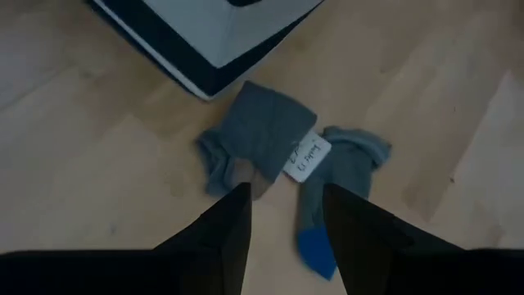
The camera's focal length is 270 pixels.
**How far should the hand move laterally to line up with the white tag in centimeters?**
3.1 right

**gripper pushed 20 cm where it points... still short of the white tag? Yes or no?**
No

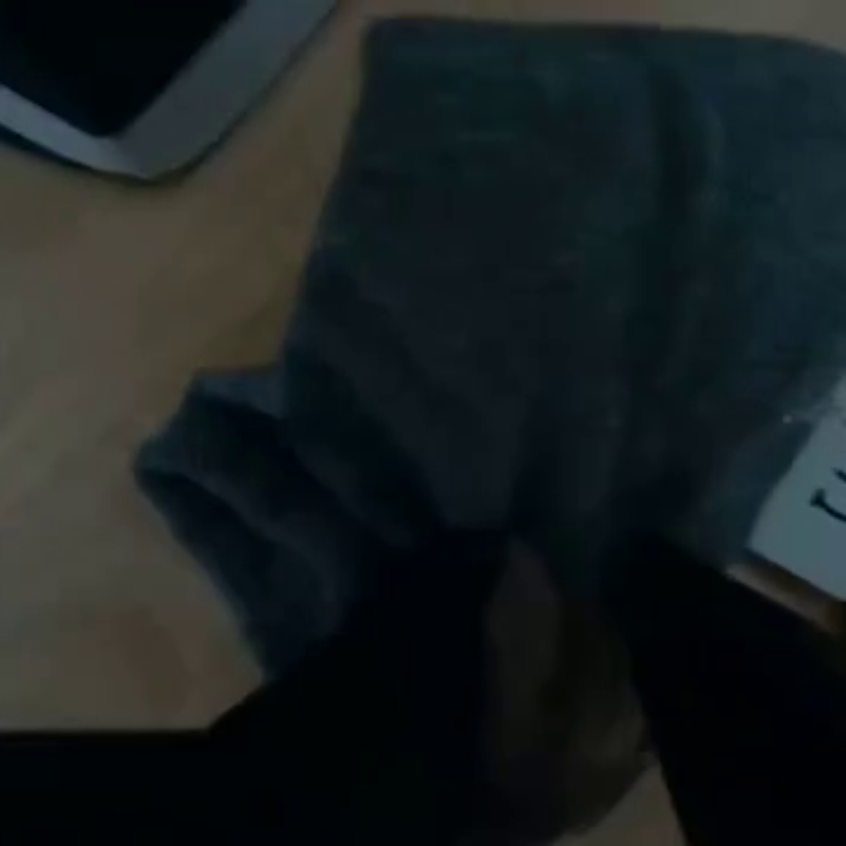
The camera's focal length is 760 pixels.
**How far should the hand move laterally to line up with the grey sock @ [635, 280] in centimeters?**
1.2 right

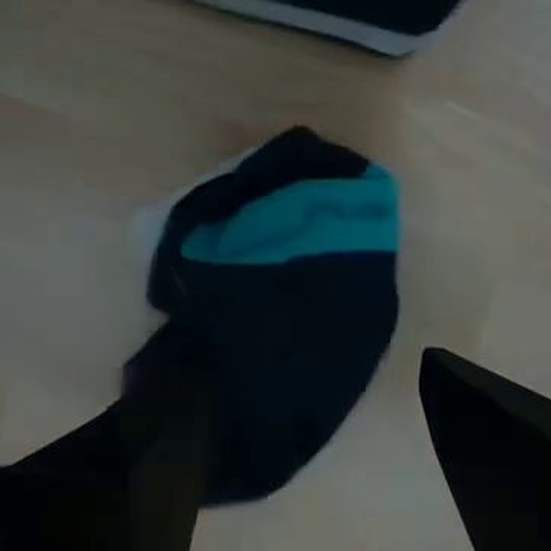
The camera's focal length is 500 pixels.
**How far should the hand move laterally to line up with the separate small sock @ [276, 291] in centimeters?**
0.9 left

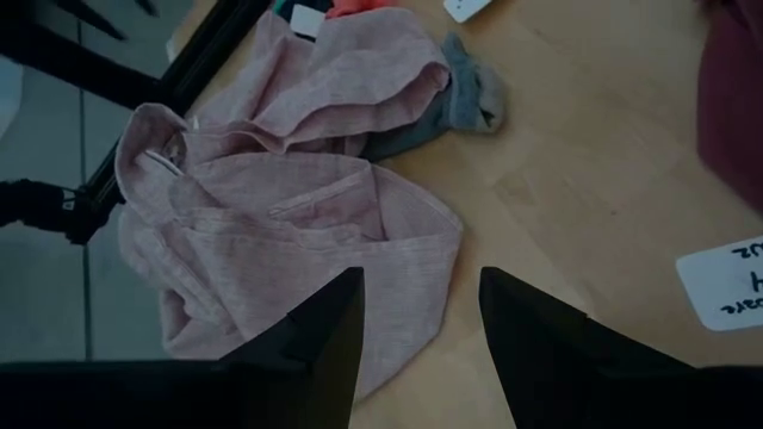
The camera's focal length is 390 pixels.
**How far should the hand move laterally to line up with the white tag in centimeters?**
14.4 right

